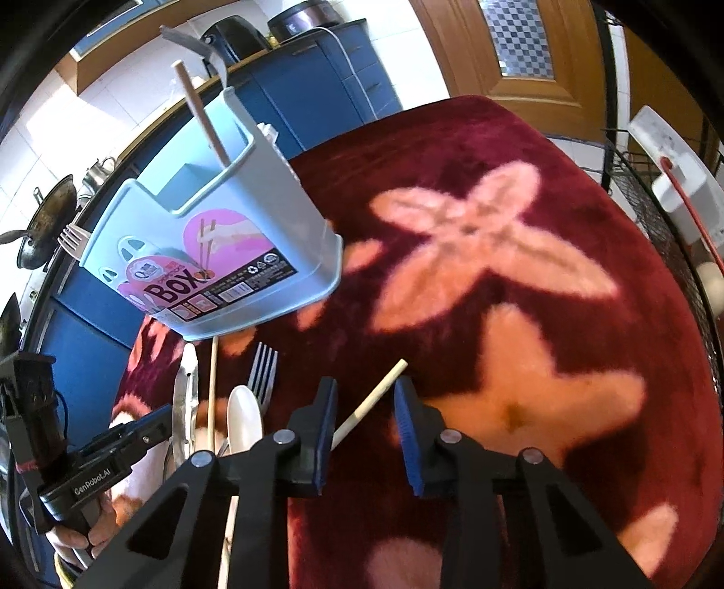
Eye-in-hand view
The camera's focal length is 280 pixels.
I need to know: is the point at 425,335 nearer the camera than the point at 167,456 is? yes
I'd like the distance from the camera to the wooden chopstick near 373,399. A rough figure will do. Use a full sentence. The wooden chopstick near 373,399 has a depth from the camera of 123 mm.
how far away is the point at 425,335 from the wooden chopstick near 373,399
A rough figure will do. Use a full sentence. Measured point to point, the wooden chopstick near 373,399 and the point at 425,335 are 40 mm apart.
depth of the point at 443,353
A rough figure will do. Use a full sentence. Looking through the camera, the point at 443,353 is about 124 mm away.
